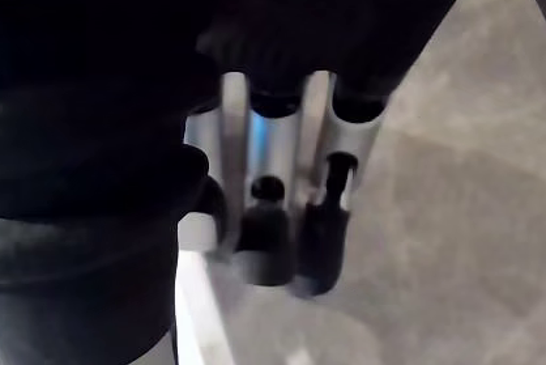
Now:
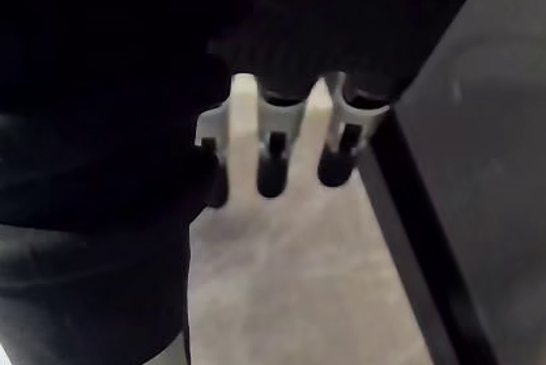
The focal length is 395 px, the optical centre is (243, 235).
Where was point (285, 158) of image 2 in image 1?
moved
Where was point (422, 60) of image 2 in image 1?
on the gripper
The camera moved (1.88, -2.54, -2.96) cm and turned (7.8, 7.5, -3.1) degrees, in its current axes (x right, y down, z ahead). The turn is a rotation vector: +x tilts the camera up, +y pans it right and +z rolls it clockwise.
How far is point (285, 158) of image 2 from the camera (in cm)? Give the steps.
Match in image 1: it moved, so can't triangulate
Depth by eye ≈ 17.3 cm
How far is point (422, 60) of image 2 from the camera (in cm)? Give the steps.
Match in image 1: it moves with the camera, so can't triangulate
Depth by eye ≈ 9.4 cm
